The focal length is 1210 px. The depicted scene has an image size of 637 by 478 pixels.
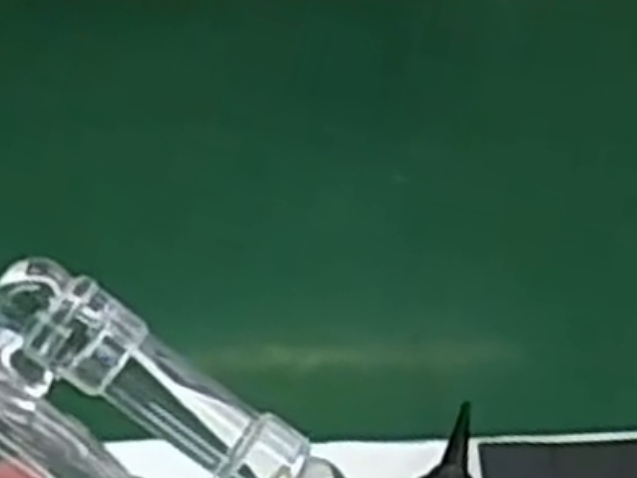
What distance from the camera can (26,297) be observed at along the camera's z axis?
28.2 cm

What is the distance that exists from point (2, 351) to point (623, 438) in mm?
262

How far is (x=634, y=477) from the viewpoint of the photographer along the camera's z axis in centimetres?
44.5

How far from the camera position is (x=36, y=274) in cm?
28.3

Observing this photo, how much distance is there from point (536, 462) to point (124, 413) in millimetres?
203

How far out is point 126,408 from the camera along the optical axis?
0.298 m

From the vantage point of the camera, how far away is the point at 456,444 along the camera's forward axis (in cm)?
43.8

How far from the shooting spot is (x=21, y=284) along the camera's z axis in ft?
0.921

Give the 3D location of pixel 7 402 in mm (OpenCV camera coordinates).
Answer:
(-70, 37, 280)

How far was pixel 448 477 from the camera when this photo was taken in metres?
0.428

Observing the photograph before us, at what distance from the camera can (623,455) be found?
17.76 inches

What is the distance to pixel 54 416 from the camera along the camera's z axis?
0.938 feet

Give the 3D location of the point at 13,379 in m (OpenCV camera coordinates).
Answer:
(-0.069, 0.032, 0.281)

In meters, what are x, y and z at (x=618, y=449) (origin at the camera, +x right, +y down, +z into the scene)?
(0.114, 0.080, 0.453)
